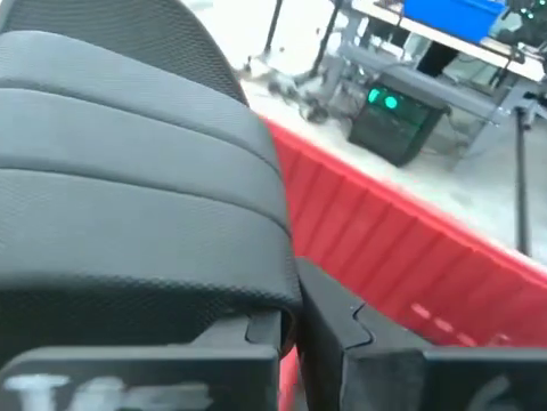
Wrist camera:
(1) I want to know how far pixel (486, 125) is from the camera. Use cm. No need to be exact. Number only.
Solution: 262
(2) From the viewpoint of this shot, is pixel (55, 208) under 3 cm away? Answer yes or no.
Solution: No
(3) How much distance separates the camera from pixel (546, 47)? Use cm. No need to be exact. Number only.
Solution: 267
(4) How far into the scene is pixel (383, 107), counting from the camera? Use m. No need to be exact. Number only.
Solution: 2.66
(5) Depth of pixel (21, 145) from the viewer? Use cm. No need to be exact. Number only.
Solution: 6
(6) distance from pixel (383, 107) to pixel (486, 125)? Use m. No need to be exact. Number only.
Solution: 0.70
